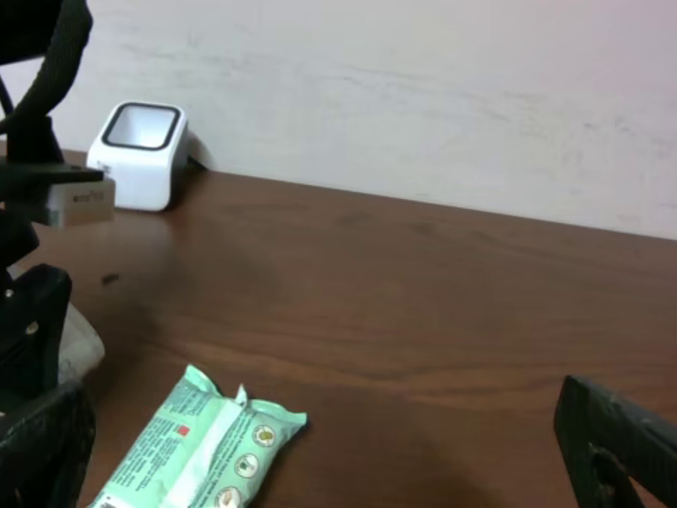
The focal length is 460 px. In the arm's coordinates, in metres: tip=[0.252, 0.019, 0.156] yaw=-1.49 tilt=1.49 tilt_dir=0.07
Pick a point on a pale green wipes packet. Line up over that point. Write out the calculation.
Pale green wipes packet: pixel (213, 438)
Going straight down, the gripper lands: below the picture
Offset right in the picture: about -0.042 m
Offset up in the picture: about 0.095 m
Picture right, in the arm's axes = (cos(yaw), sin(yaw)) = (cos(-1.49), sin(-1.49)) = (0.081, -0.997)
Picture up, in the arm's axes = (-sin(yaw), cos(yaw)) = (0.997, 0.081)
Move = offset right * picture right + offset up * picture up = -0.042 * (0.081, -0.997) + 0.095 * (0.997, 0.081) = (0.091, 0.050) m
Target = tip + move = (0.252, 0.019) + (0.091, 0.050) = (0.343, 0.069) m
Length of the move = sqrt(0.091^2 + 0.050^2) = 0.104 m
Lined up before the move (within 0.02 m)? 0.104 >= 0.02, so no
